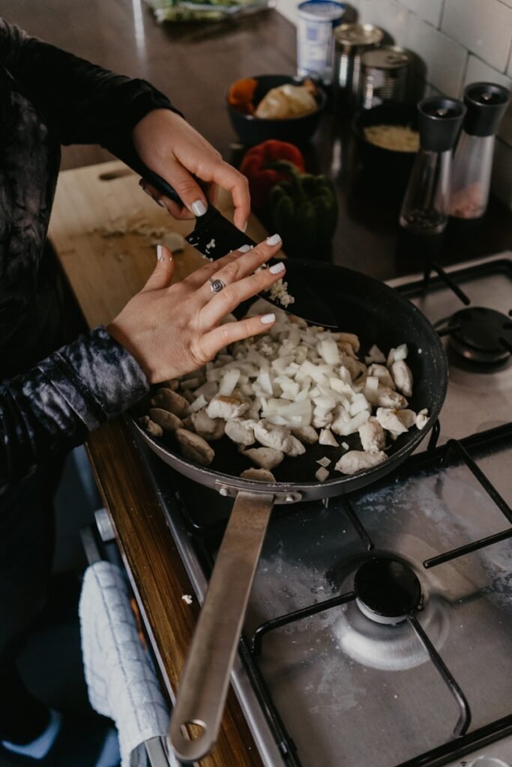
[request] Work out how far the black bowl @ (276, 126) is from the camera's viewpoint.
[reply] approx. 128.7cm
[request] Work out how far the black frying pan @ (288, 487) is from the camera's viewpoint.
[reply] approx. 86.5cm
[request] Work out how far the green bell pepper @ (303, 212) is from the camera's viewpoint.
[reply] approx. 115.2cm
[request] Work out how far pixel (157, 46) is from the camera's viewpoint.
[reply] approx. 150.1cm
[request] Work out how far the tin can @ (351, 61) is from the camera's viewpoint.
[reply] approx. 136.5cm
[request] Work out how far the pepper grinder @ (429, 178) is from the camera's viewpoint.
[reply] approx. 115.0cm
